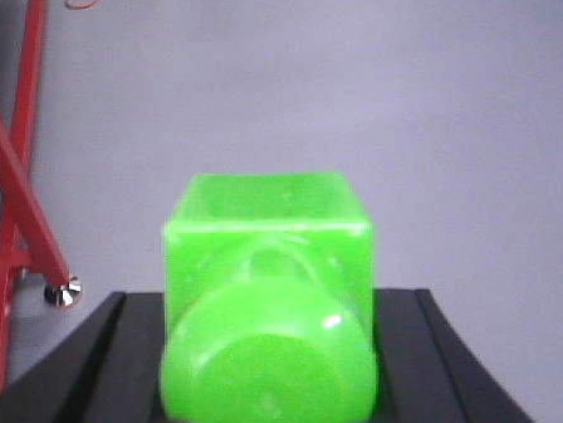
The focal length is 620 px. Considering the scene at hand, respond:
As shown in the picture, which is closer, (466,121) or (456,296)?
(456,296)

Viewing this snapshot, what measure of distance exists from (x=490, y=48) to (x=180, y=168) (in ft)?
3.347

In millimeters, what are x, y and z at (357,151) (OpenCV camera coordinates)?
(199, -157, 1623)

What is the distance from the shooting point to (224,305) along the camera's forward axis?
0.287 ft

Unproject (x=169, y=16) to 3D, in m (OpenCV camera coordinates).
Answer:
(-0.373, -0.643, 1.996)

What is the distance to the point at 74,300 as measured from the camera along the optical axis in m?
1.343

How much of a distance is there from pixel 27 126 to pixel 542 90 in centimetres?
139.1

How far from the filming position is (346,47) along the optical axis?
1.894 metres

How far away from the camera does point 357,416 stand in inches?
3.48

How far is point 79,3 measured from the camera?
2.049 m

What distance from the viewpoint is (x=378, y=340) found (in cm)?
10.1

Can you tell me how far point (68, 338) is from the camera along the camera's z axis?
0.338 ft

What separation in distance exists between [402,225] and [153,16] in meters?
1.108

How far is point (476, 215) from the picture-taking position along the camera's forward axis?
4.905 ft

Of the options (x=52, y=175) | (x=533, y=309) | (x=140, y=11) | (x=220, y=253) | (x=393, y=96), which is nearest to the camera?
(x=220, y=253)

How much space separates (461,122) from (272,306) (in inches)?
66.62

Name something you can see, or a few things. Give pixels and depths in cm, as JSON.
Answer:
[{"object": "bright green brick", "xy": [268, 239], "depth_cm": 9.9}]

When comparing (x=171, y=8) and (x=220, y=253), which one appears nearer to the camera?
(x=220, y=253)
